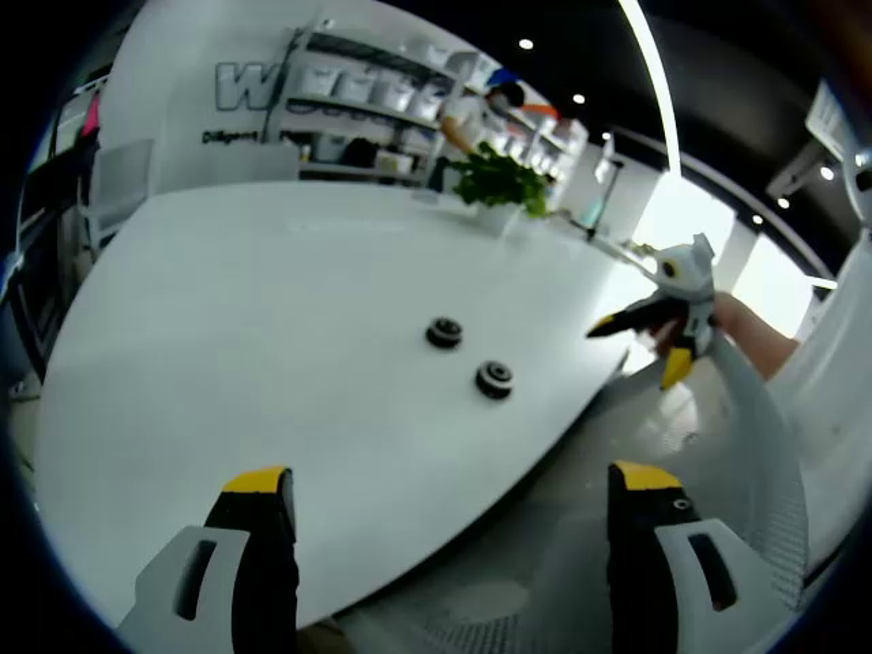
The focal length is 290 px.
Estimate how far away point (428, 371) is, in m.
0.302
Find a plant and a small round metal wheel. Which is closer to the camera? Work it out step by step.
Plant: at (495, 180), depth ≈ 82.3 cm
Small round metal wheel: at (492, 375), depth ≈ 29.8 cm
Comparison: 29.8 < 82.3
Closer: small round metal wheel
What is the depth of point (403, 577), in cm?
14.0
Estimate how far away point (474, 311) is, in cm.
44.1
